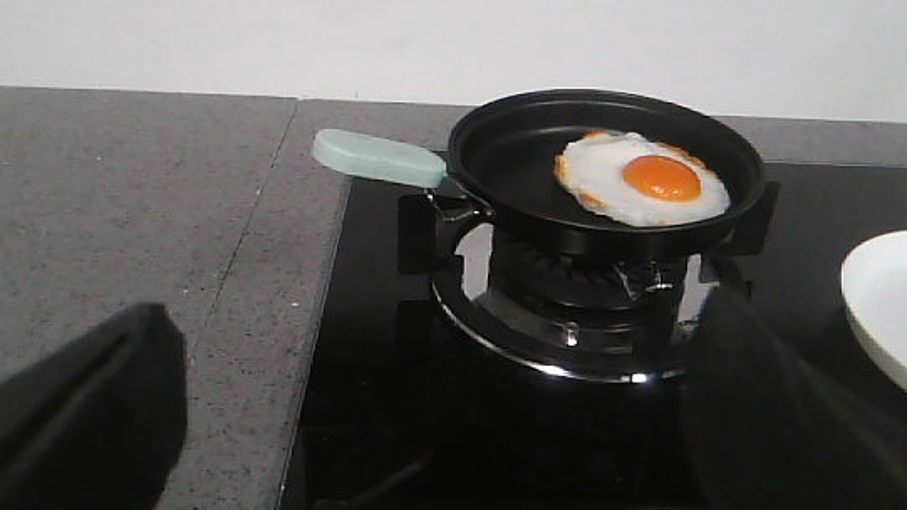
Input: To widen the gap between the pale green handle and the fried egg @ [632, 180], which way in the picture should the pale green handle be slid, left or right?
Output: Left.
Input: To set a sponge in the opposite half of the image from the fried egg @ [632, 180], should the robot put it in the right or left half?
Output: Left.
